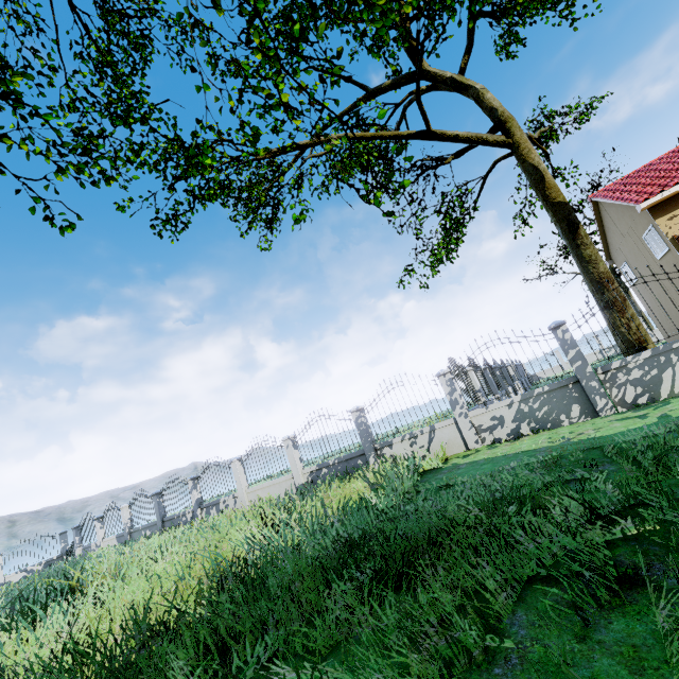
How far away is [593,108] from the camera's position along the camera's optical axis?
2502 cm

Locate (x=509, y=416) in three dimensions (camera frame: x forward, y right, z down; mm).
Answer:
(9008, 4518, 2041)

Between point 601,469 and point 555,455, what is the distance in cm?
170

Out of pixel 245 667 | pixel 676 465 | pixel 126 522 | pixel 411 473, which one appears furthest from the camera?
pixel 126 522

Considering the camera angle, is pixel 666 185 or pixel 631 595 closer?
pixel 631 595

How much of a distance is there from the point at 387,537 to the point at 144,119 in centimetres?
1837

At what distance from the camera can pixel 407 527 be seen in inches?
173

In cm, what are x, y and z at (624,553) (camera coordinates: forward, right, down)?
(248, 208, 156)

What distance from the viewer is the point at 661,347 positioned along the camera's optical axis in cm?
748

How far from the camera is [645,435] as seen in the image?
4.96 metres

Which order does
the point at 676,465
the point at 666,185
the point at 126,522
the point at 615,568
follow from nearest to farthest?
the point at 615,568, the point at 676,465, the point at 666,185, the point at 126,522

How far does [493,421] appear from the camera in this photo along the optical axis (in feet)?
30.2

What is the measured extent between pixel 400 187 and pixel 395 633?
20.2ft

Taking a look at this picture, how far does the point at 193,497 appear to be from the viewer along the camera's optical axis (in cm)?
1564

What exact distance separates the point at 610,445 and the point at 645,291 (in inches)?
881

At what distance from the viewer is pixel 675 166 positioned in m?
16.2

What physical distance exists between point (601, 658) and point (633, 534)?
4.50 ft

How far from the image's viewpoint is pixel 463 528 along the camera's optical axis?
11.3 feet

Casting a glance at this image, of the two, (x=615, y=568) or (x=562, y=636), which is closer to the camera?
(x=562, y=636)

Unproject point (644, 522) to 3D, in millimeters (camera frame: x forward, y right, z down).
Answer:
(2777, 2495, 1497)

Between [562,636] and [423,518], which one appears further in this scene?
[423,518]

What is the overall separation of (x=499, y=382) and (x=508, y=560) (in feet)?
53.5

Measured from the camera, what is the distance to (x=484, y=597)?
258cm
